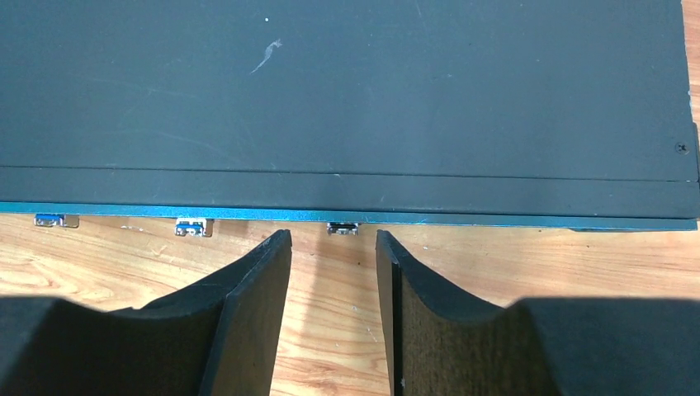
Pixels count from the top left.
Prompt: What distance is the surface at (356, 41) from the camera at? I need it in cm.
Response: 16.0 cm

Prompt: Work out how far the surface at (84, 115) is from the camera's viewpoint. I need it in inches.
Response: 6.3 in

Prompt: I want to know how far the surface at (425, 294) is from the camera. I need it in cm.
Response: 8.3 cm

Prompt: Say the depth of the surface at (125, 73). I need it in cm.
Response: 16.1 cm

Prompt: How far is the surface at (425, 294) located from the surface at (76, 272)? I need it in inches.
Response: 7.8 in

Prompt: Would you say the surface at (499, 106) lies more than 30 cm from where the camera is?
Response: no

